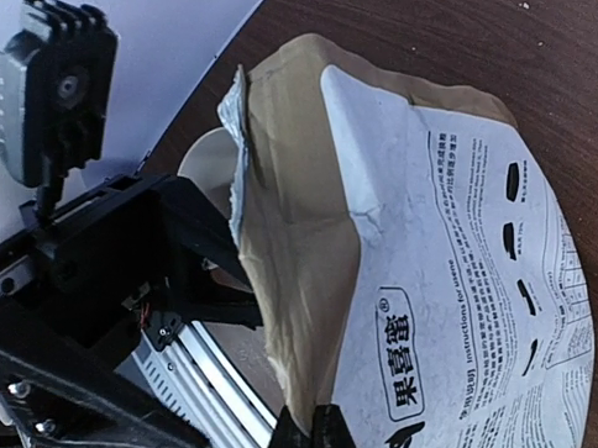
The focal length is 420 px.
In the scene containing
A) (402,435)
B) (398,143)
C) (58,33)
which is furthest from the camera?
(398,143)

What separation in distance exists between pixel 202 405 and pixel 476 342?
1.361 ft

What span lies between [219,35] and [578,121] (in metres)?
0.548

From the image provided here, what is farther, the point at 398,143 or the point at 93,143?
the point at 398,143

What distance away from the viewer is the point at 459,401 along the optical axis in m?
0.130

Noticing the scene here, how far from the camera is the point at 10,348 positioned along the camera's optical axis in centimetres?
9.4

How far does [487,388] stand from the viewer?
14.2 cm

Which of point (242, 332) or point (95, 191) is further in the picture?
point (242, 332)

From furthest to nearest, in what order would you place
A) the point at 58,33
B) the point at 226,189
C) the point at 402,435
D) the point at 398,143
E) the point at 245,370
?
1. the point at 245,370
2. the point at 226,189
3. the point at 398,143
4. the point at 402,435
5. the point at 58,33

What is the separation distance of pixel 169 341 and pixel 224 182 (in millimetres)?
242

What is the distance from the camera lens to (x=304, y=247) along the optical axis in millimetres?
115

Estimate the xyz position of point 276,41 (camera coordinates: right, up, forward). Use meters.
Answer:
(-0.032, 0.252, 0.542)

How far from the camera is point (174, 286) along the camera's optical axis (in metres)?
0.182

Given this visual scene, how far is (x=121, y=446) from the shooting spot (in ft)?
0.359

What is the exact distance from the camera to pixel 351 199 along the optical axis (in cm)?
13.0

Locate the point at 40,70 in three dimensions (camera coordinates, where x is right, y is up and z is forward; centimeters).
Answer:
(-6.8, 3.9, 9.1)

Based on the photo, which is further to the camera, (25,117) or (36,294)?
(36,294)

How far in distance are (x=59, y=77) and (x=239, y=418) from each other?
0.434 metres

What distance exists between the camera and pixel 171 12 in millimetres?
558

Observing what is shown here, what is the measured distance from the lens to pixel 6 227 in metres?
0.132

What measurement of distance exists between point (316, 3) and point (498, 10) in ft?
0.818

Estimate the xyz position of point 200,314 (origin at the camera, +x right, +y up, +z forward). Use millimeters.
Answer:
(-44, -41, 183)

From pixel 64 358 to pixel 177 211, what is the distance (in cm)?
7.6
